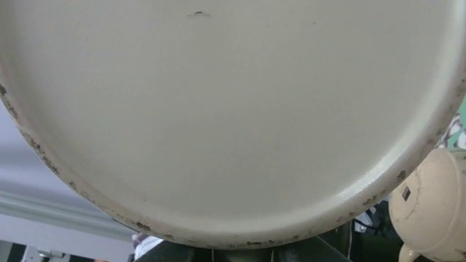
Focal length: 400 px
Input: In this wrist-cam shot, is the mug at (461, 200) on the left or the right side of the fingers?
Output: Right
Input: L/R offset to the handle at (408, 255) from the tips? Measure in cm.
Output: 15.1 centimetres to the right
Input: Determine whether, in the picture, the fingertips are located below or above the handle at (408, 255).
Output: Above
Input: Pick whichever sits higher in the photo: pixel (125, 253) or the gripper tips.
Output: The gripper tips
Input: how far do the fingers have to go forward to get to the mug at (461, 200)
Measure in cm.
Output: ~8.7 centimetres
